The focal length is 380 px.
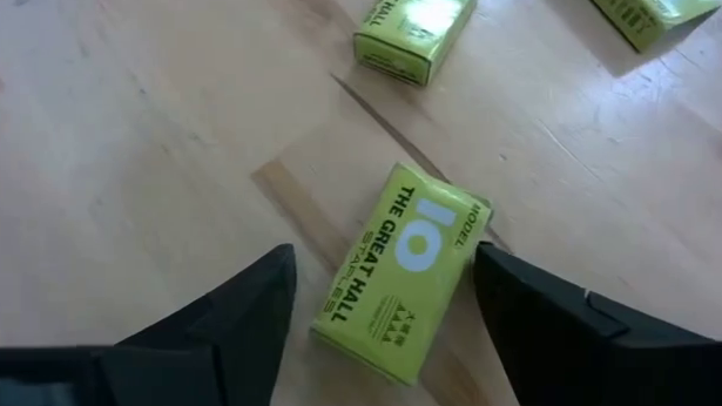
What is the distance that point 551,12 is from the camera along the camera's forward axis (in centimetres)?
13.5

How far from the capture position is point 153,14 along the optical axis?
0.126m

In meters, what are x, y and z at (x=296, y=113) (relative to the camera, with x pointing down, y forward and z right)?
(-0.028, 0.118, -0.020)

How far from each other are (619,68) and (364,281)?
0.115 meters

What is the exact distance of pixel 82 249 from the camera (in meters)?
0.102

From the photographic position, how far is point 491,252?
9.9cm

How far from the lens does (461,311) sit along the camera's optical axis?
0.103m

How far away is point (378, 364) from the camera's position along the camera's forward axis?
0.083 meters

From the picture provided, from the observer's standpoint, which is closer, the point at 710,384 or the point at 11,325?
the point at 710,384

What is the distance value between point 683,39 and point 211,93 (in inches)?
6.38

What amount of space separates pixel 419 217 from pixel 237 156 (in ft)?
0.185

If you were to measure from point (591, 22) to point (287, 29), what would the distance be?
4.18 inches

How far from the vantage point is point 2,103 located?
11.3cm

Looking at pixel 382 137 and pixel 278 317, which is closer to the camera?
pixel 278 317

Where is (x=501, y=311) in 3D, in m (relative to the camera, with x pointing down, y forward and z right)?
(0.026, 0.091, 0.033)

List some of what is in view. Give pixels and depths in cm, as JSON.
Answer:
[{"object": "wooden table", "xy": [135, 133], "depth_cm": 11.3}, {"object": "yellow-green staple box", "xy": [404, 272], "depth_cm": 8.9}]

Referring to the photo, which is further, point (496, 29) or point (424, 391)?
point (496, 29)

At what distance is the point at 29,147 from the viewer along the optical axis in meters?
0.110
